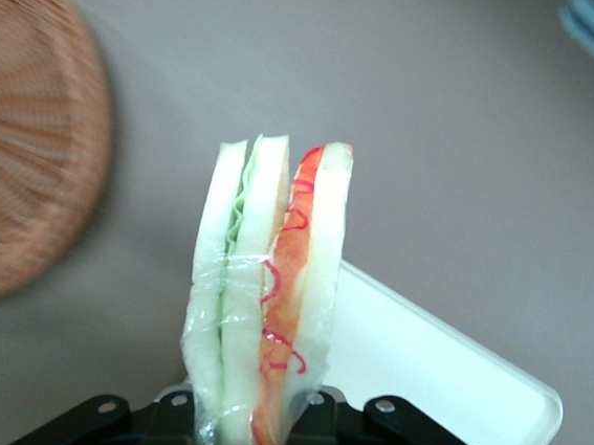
Query: What is the distance between the camera and the spot at (458, 87)? In centimetres, please. Answer in a sentence.
Result: From where the picture was taken, the spot at (458, 87) is about 38.9 cm away.
Query: What is the distance between the camera and the spot at (305, 28)? In centimetres, please. Answer in a sentence.
Result: From where the picture was taken, the spot at (305, 28) is about 36.3 cm away.
Query: What is the distance between the camera and the spot at (559, 357)? In centimetres, please. Answer in a sentence.
Result: From where the picture was taken, the spot at (559, 357) is about 44.1 cm away.
Query: What is the distance between the camera and the spot at (370, 375)? In centimetres, please. Answer in a sentence.
Result: From where the picture was taken, the spot at (370, 375) is about 41.2 cm away.
